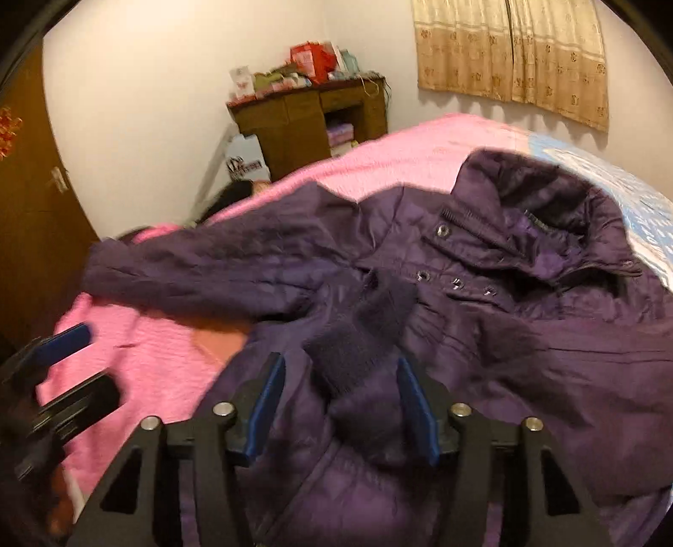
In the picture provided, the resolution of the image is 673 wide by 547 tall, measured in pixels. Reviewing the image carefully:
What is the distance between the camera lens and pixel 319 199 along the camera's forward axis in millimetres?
275

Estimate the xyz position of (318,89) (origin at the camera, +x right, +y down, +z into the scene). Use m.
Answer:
(-0.107, -1.071, 1.273)

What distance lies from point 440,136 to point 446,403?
0.703m

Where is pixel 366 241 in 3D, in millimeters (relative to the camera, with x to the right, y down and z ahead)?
(28, -30, 249)

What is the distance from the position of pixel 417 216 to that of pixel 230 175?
1685 mm

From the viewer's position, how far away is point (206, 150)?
1400 millimetres

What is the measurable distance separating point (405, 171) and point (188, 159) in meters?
1.456

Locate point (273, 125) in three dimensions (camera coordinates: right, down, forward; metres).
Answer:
(-0.374, -0.892, 1.393)

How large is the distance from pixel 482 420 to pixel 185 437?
9.3 cm

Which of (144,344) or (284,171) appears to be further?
(284,171)

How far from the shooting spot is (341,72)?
1597 mm

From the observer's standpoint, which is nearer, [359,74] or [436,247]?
[436,247]

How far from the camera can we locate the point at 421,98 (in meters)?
1.683

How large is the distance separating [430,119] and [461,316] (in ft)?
6.972

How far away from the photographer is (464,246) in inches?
8.61

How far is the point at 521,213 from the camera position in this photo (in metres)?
0.253

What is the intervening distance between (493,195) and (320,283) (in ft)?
0.702

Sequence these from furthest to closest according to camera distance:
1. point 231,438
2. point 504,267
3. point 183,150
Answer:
point 183,150
point 504,267
point 231,438

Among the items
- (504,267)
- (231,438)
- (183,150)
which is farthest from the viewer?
(183,150)

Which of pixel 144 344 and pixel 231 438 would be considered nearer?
pixel 231 438

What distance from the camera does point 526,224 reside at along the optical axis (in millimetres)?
240

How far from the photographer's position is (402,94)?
1.751 m

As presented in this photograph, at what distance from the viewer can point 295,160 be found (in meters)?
1.493
